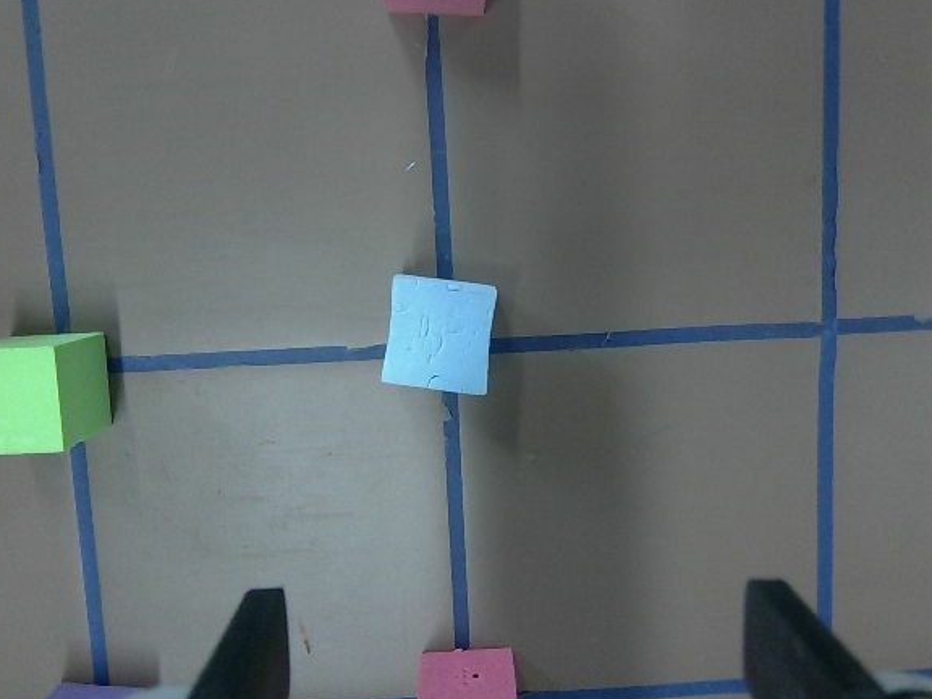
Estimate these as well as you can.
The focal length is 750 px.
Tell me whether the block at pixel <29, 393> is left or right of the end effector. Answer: Left
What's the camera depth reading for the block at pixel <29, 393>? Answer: Around 41.0 cm
